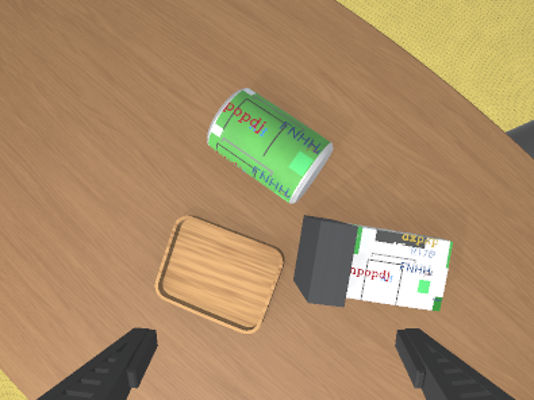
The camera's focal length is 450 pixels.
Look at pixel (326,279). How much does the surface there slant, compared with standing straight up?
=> 77 deg
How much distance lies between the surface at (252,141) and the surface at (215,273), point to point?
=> 162mm
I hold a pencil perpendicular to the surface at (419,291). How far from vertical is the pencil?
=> 0 deg
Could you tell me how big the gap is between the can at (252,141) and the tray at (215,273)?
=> 52mm
